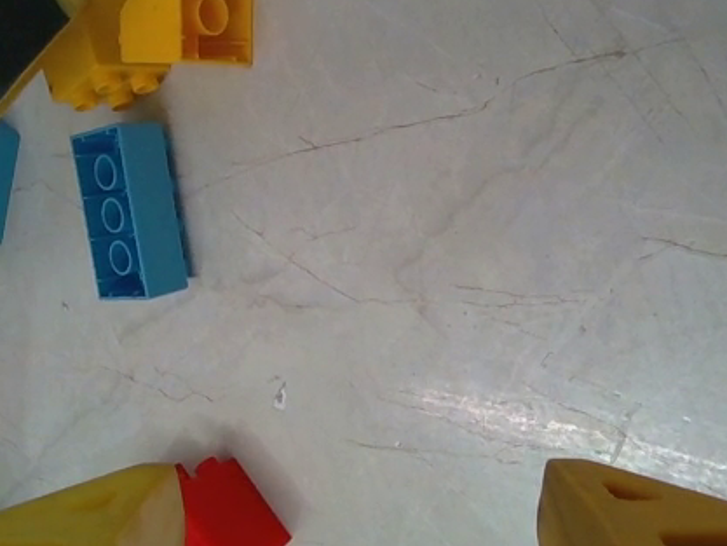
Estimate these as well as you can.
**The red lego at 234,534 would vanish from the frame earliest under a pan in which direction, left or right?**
right

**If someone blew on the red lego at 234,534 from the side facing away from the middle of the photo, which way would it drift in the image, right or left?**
right

